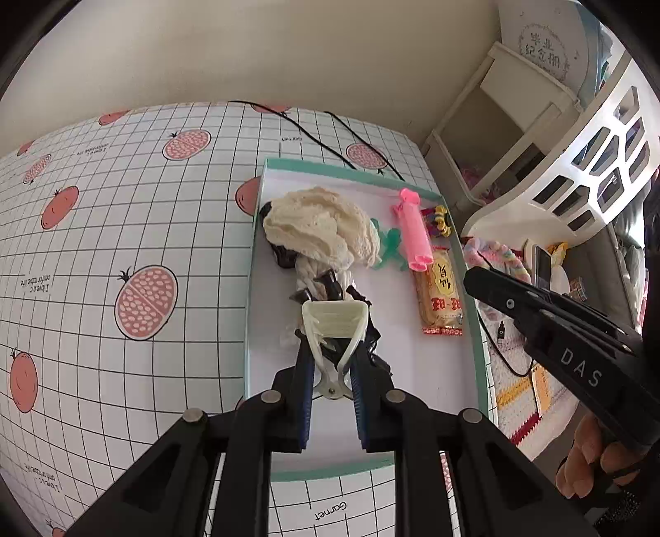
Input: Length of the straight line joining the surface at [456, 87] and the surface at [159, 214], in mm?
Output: 569 mm.
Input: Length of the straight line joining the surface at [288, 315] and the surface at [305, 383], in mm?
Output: 126 mm.
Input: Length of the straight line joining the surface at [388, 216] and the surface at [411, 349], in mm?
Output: 157 mm.
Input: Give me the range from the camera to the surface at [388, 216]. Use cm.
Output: 29.3 cm.
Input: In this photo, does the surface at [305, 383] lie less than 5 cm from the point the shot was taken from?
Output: No.
